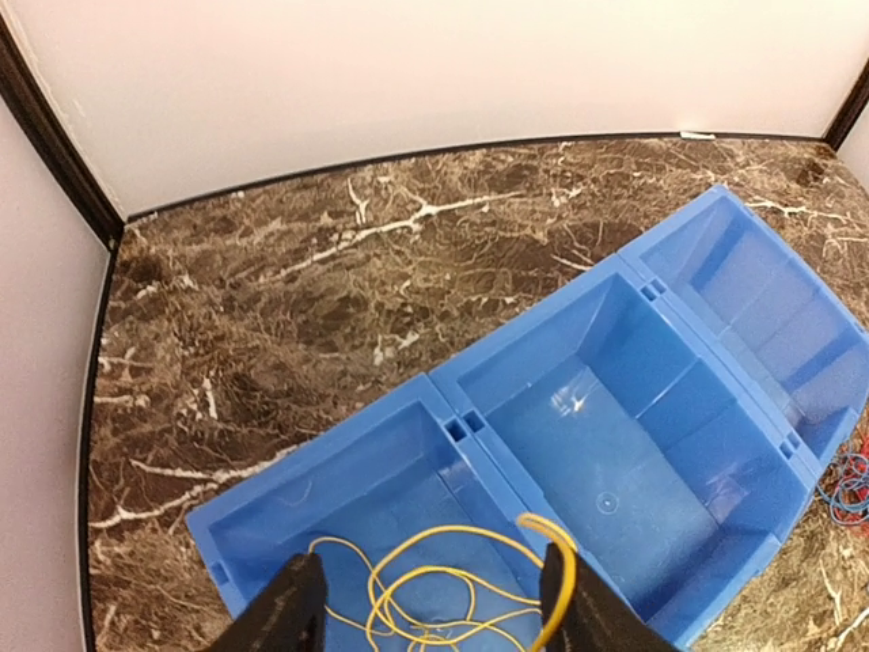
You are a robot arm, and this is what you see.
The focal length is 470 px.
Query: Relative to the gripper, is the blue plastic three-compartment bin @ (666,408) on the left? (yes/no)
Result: no
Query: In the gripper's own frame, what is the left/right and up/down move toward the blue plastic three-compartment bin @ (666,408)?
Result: You'd move 17.0 centimetres to the right and 8.7 centimetres down.
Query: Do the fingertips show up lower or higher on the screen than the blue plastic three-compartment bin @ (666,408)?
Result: The fingertips are lower in the image.
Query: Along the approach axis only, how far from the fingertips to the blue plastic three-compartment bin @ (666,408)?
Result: I'd say 18.9 centimetres.
